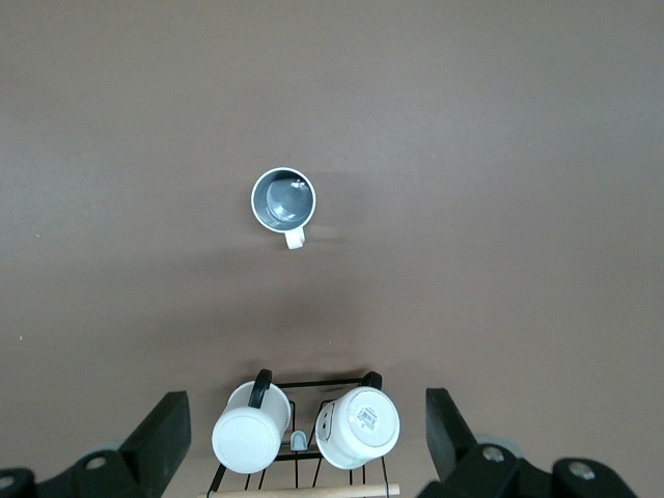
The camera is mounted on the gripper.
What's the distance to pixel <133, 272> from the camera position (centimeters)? In this image, the depth of pixel <133, 272> is roughly 62.6 centimeters.
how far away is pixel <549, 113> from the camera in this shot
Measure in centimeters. From the viewpoint of this photo, pixel <549, 113> is 58.7 centimeters away.
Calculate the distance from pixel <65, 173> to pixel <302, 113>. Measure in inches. The direct distance between pixel <65, 173> and pixel <302, 113> works out to 14.6 inches.
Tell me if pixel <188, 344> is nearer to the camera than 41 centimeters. no
